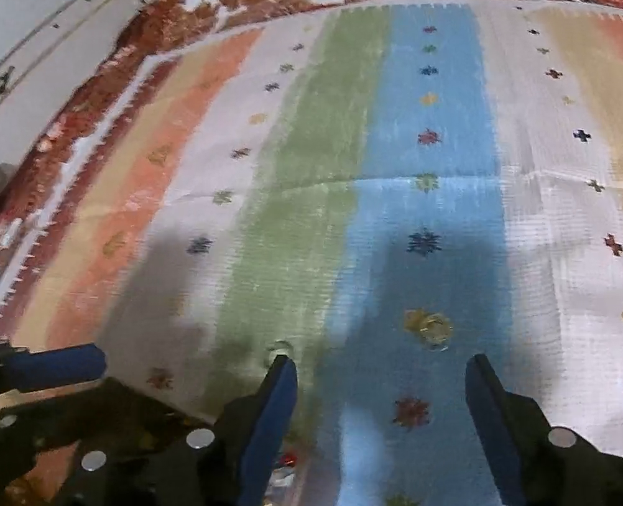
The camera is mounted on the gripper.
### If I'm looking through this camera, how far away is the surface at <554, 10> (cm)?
approx. 41.3cm

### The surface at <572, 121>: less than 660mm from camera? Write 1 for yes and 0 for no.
1

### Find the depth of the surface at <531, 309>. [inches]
approx. 8.1in

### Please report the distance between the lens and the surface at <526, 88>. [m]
approx. 0.319m

